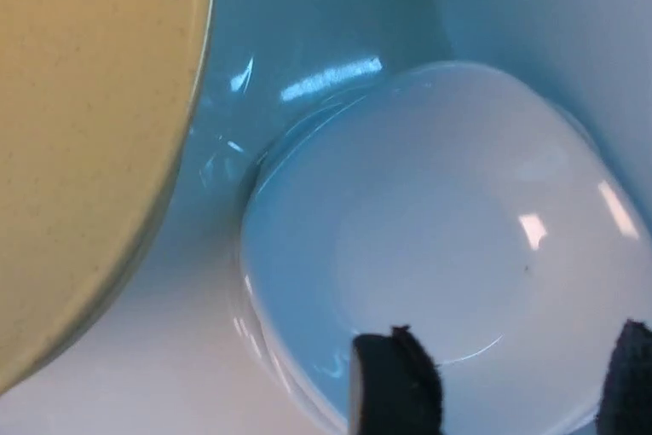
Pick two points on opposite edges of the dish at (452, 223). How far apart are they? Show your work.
Physical span ~ 13.1 cm
Edge pixels: (274, 363), (613, 179)
Apparent span = sqrt((613 - 274)**2 + (363 - 179)**2) = 386 px
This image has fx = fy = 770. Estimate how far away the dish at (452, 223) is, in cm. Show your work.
Depth = focal length * physical span / apparent span = 770 * 13.1 / 386 = 26.1 cm
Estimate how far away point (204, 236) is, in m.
0.333
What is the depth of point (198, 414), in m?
0.324
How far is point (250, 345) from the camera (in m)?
0.328
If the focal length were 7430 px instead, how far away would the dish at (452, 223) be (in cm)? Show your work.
Depth = focal length * physical span / apparent span = 7430 * 13.1 / 386 = 252.2 cm
